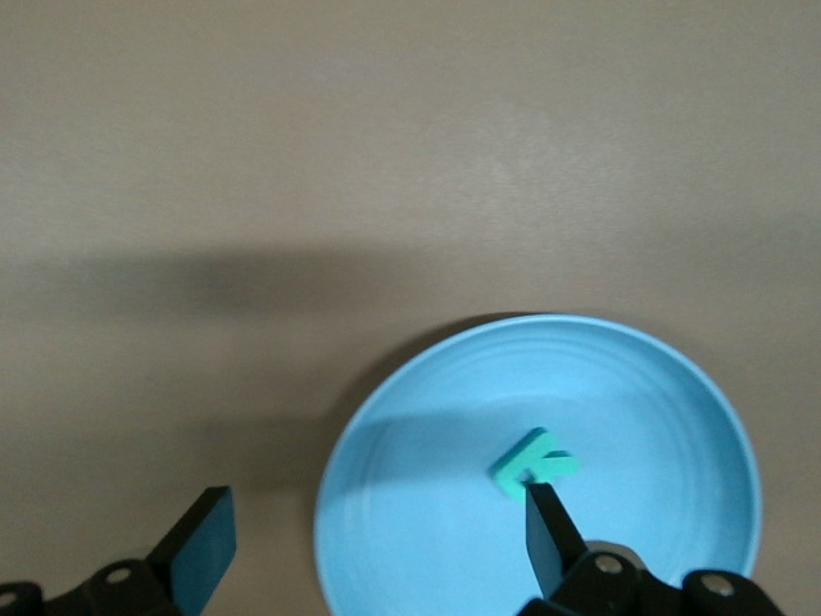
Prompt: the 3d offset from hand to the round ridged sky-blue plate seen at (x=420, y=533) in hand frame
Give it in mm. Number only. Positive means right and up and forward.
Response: 15, -54, 66

